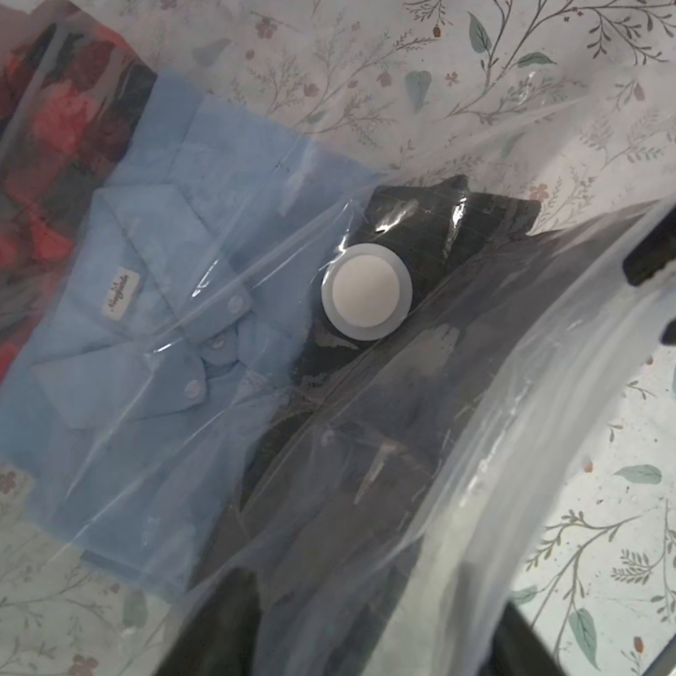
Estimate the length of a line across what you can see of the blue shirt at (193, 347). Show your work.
Actual span ~ 16.8 cm
Edges: (65, 283), (285, 393)
Apparent span = sqrt((285 - 65)**2 + (393 - 283)**2) = 246 px
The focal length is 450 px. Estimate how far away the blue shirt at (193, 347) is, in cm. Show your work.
Distance from the camera = focal length * actual span / apparent span = 450 * 16.8 / 246 = 30.7 cm
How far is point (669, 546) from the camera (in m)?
0.284
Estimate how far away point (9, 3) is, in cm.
35.7
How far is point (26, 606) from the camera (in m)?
0.302
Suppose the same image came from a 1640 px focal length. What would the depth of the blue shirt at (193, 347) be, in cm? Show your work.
Distance from the camera = focal length * actual span / apparent span = 1640 * 16.8 / 246 = 112.0 cm
